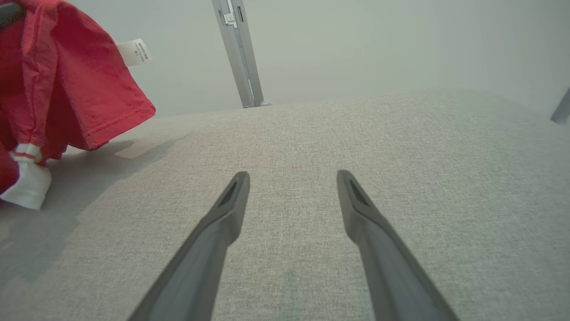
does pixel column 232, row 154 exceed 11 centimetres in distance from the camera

yes

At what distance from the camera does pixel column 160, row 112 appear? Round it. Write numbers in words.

seventy-one centimetres

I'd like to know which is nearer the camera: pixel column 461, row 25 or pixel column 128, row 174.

pixel column 128, row 174

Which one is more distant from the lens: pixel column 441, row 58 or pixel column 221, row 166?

pixel column 441, row 58

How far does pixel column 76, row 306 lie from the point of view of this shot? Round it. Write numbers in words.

fifteen centimetres

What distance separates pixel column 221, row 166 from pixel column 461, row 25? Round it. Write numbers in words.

sixty-five centimetres

